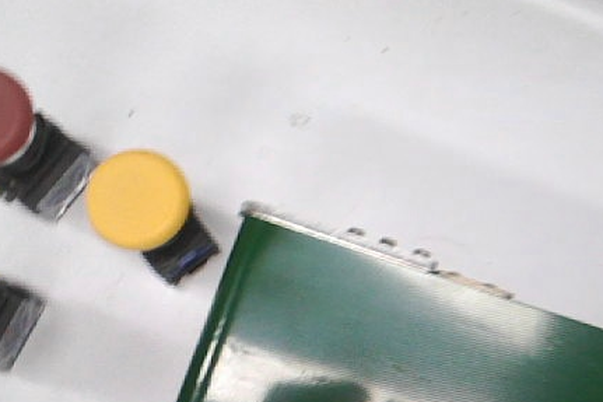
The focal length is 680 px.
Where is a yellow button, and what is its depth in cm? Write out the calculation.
Pixel: (139, 193)
Edge pixels: (87, 200), (189, 200)
Size in pixels = 189 - 87 = 102 px
Actual size: about 3.7 cm
Distance from the camera = focal length * actual size / size in pixels = 680 * 3.7 / 102 = 24.7 cm
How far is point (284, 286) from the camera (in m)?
0.262
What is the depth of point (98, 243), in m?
0.328
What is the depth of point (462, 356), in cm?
26.5
